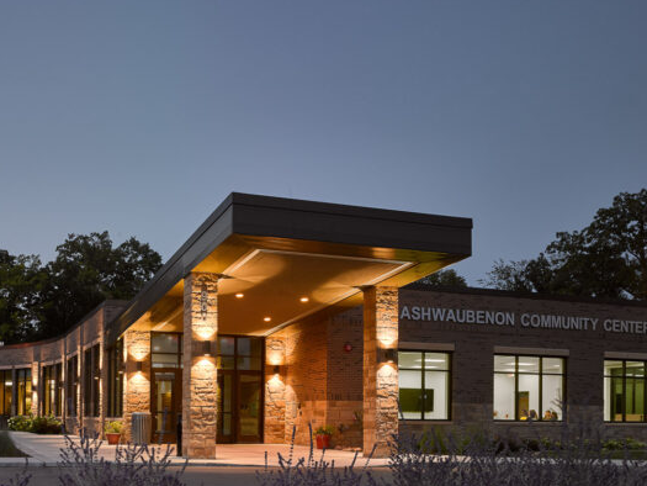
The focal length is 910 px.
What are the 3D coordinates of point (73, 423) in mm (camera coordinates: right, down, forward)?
(-9913, 7197, 35349)

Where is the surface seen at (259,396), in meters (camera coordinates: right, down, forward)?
(-2.04, 4.83, 28.73)

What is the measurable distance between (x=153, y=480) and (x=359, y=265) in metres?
15.6

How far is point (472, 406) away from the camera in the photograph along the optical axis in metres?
29.7

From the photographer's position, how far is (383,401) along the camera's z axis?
22931mm

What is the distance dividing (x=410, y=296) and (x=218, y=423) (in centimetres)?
713

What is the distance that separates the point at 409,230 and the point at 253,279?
4.33 metres

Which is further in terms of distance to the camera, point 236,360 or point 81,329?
point 81,329

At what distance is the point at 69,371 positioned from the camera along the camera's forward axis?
37.5 m

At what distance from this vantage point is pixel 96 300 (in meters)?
67.3

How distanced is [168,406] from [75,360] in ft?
33.3

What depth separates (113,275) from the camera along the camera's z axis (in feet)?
227

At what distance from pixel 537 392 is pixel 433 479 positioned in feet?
82.9

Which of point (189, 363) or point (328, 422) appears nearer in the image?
point (189, 363)

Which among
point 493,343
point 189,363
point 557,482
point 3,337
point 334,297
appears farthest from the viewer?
point 3,337

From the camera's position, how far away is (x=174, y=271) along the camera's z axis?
21.9m

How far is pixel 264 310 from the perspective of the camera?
25.7 m

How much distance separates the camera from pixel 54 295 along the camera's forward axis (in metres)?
68.4

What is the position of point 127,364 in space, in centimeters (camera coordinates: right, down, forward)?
(-591, 369, 2706)

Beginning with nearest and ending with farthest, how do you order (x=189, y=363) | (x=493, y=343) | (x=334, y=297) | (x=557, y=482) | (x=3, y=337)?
1. (x=557, y=482)
2. (x=189, y=363)
3. (x=334, y=297)
4. (x=493, y=343)
5. (x=3, y=337)

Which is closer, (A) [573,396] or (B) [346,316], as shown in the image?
(B) [346,316]

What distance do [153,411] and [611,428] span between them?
1526 centimetres

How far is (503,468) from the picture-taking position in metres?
7.55
